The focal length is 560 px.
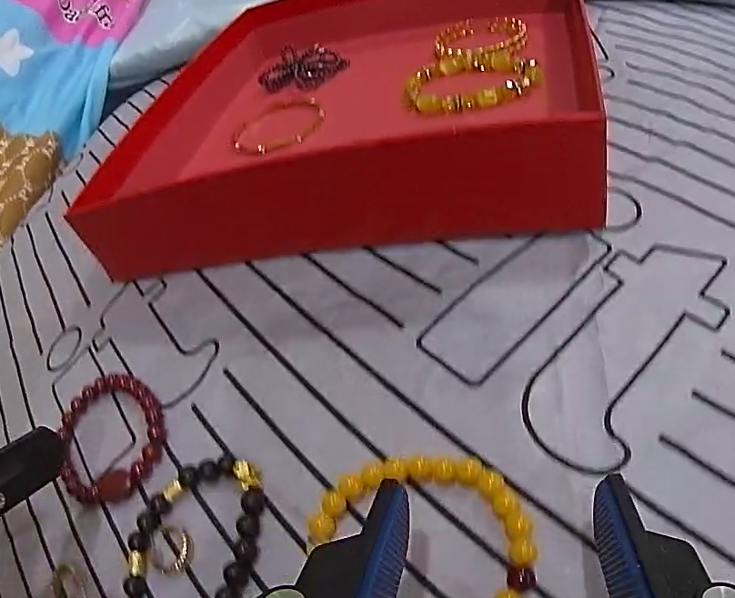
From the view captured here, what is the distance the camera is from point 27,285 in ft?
1.05

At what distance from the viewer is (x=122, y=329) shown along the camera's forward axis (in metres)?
0.25

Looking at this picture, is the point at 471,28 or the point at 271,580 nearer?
the point at 271,580

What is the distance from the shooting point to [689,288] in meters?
0.17

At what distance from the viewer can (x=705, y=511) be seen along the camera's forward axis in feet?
0.40

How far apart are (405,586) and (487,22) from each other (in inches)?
13.43

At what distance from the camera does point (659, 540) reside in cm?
8.2

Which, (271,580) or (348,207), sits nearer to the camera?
(271,580)

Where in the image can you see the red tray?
(351, 200)

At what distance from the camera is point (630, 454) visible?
14.0 cm

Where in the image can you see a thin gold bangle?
(279, 124)

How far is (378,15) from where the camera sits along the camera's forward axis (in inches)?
14.78

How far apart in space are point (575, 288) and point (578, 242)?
0.074 ft

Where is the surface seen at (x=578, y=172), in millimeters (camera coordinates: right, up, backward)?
(69, 44, -176)

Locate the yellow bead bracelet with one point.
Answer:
[442, 554]

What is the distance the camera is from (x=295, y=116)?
332mm

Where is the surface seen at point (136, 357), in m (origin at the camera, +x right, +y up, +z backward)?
(-0.104, -0.023, -0.237)

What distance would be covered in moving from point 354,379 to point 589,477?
3.29 inches

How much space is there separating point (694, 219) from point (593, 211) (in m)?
0.04

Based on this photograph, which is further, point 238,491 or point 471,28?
point 471,28
